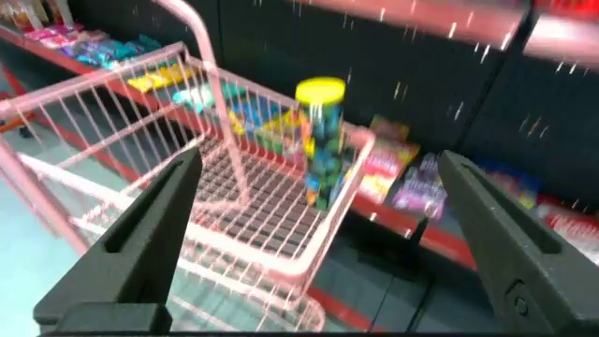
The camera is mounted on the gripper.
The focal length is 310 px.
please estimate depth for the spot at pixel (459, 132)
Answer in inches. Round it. roughly 32 in
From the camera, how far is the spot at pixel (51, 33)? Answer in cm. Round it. roughly 130 cm
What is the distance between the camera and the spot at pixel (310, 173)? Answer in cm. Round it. roughly 48 cm
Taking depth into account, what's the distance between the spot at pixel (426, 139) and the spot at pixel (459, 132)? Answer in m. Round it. roughly 0.09 m
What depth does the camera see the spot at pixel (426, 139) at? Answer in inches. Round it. roughly 34 in
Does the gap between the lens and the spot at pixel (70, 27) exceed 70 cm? yes
